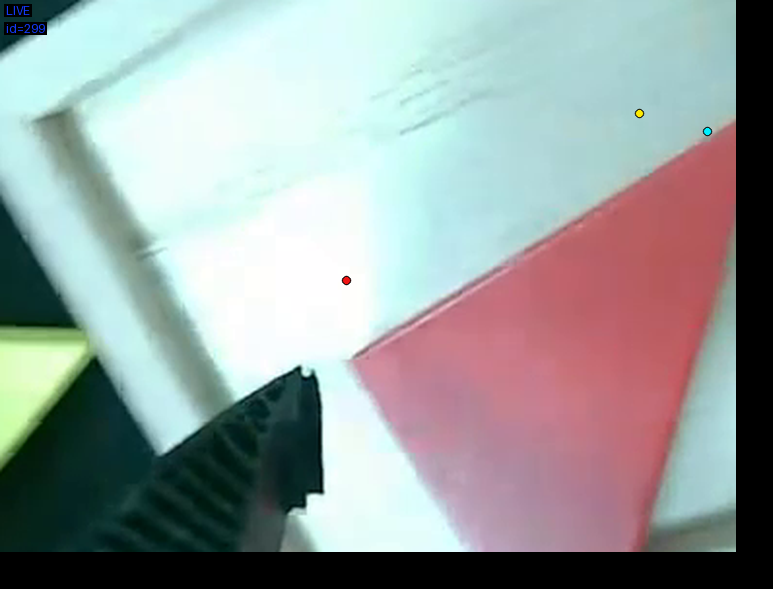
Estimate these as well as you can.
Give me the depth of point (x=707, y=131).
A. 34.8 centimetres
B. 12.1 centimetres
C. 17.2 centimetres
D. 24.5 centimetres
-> B. 12.1 centimetres
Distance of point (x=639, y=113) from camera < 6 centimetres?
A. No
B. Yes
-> A. No
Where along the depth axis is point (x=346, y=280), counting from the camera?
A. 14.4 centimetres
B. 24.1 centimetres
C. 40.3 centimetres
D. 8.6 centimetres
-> A. 14.4 centimetres
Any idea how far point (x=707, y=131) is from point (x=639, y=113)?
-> 0.9 centimetres
